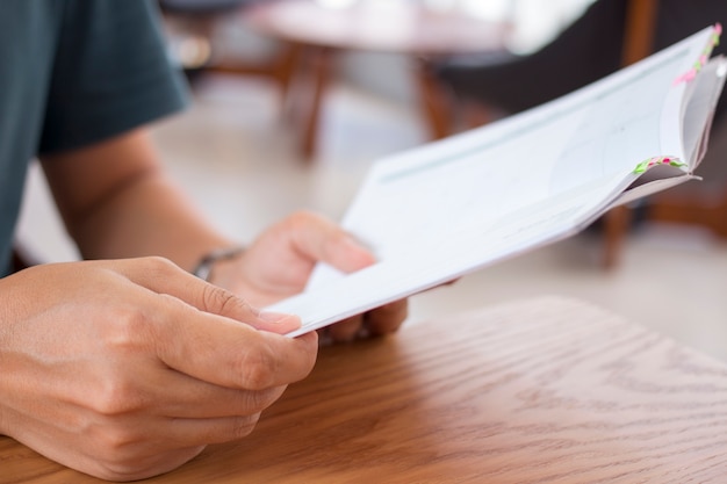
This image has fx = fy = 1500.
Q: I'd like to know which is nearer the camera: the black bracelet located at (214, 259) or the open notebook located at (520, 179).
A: open notebook
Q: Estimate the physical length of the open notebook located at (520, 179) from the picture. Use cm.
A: 28.2
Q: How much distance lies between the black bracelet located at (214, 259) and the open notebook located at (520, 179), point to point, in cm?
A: 27.0
